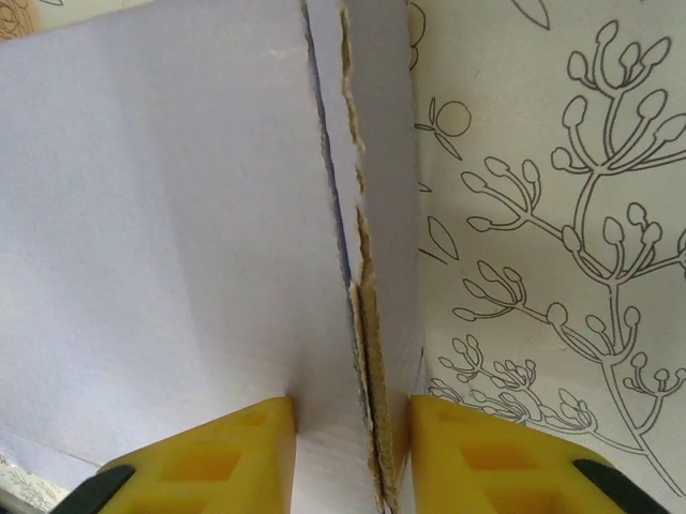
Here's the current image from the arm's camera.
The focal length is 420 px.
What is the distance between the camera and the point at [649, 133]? 7.1 cm
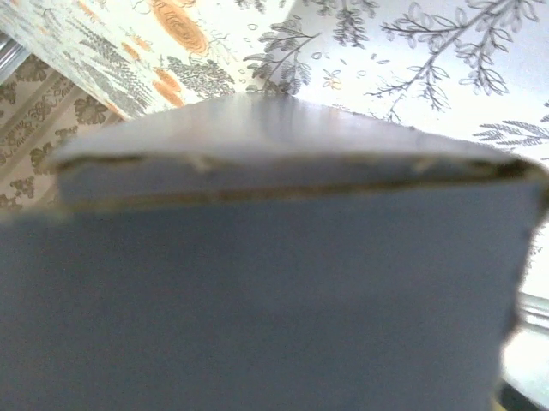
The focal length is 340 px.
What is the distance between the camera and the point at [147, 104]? 43.9 cm
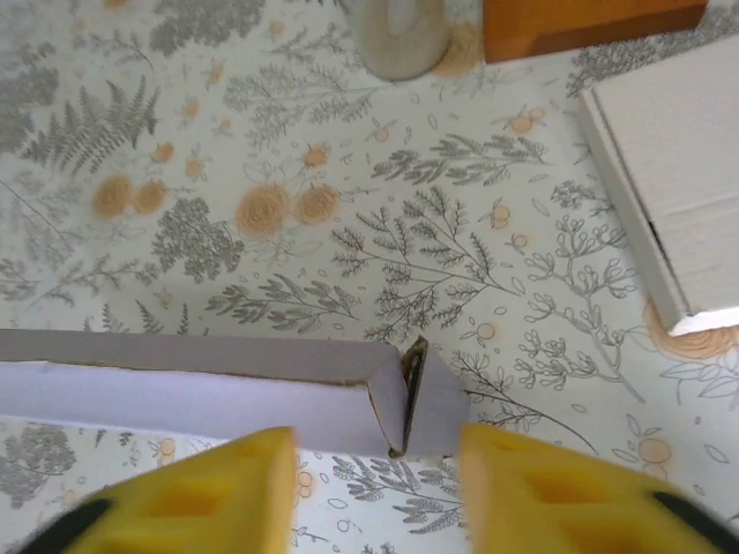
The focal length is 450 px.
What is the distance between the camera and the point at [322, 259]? 29.0 cm
